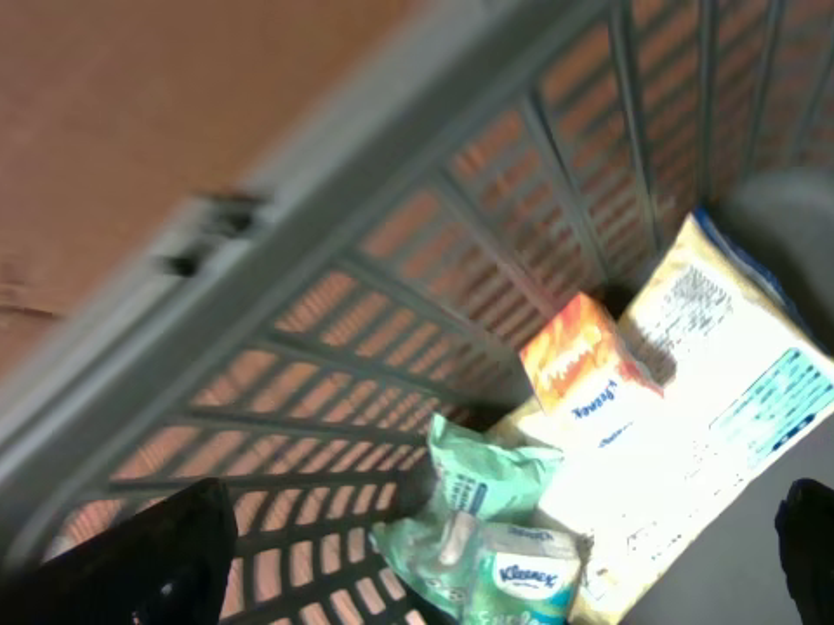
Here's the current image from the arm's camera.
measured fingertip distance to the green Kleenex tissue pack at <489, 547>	22.5cm.
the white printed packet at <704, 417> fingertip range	22.1cm.
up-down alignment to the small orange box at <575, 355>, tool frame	Down 7.6cm.
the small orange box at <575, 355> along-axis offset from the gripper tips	18.3cm.
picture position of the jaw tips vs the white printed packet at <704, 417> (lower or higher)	Lower.
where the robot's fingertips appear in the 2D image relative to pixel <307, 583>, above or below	Above.
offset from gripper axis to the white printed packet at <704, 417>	Right 10.4cm / down 10.3cm.
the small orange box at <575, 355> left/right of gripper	Right.
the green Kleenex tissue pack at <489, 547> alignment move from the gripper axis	Left 0.6cm / down 17.3cm.
